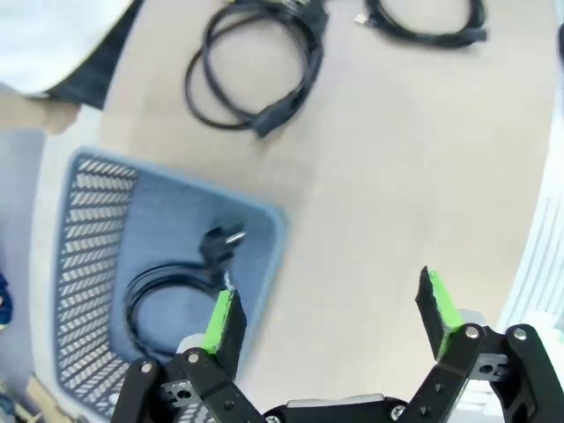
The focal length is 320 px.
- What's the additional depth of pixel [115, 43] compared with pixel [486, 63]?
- 2.6 inches
